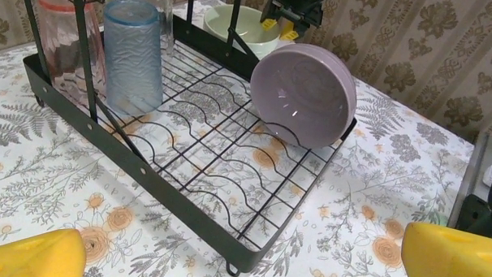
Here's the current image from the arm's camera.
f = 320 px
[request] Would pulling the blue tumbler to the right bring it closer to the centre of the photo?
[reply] yes
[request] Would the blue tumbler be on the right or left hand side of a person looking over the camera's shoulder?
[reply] left
